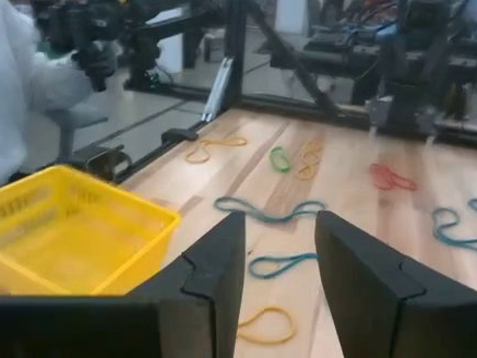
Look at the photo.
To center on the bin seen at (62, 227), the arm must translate left.
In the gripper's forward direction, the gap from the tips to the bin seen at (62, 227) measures 197 millimeters.
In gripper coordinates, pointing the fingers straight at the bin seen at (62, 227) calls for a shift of 187 millimeters left and 119 millimeters down.
